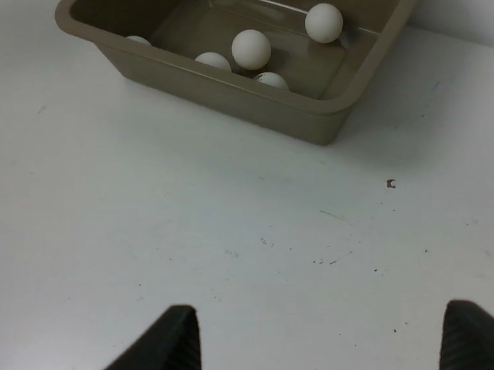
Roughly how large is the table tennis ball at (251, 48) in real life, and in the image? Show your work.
Actual size ≈ 4.0 cm
Edge pixels: (251, 29), (251, 69)
Size in the image = 69 - 29 = 40 px
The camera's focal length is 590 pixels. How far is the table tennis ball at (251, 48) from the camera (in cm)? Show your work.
Depth = focal length · actual size / size in the image = 590 · 4.0 / 40 = 59.0 cm
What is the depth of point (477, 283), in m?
0.480
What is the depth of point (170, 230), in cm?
52.2
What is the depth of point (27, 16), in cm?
69.0
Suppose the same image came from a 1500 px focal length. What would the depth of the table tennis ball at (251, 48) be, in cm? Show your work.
Depth = focal length · actual size / size in the image = 1500 · 4.0 / 40 = 150.0 cm
